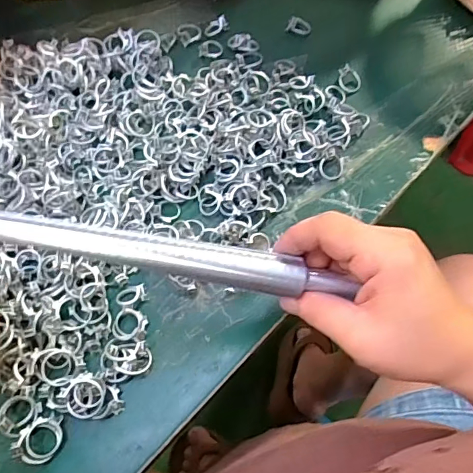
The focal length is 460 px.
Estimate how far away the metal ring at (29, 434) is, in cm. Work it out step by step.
Edges: (11, 443), (62, 443)
Real size ≈ 3.1 cm
Size in the image = 62 - 11 = 51 px
Depth = focal length × real size / size in the image = 460 × 3.1 / 51 = 28.0 cm
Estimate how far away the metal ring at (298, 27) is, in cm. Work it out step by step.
Edges: (287, 23), (311, 30)
Real size ≈ 2.3 cm
Size in the image = √((311 - 287)² + (30 - 23)²) = 25 px
Depth = focal length × real size / size in the image = 460 × 2.3 / 25 = 42.3 cm
